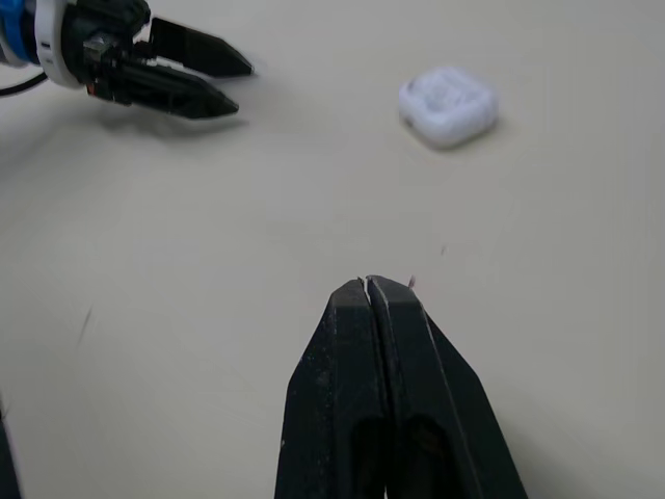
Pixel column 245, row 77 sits 30 cm from the camera.
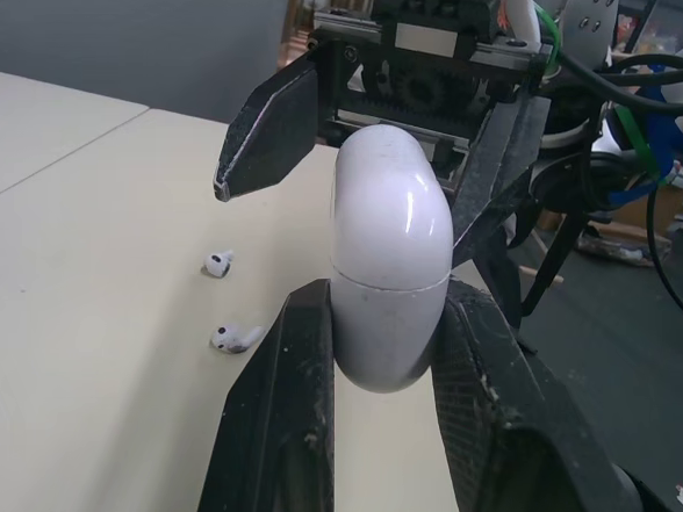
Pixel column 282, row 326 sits 7 cm from the camera.
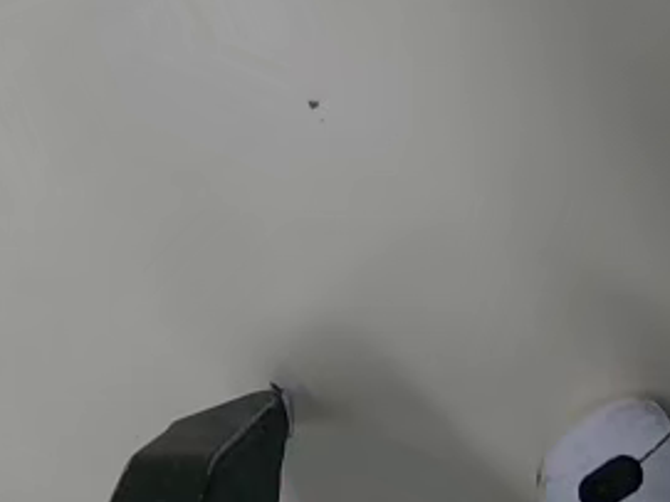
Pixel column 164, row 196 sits 10 cm from the camera.
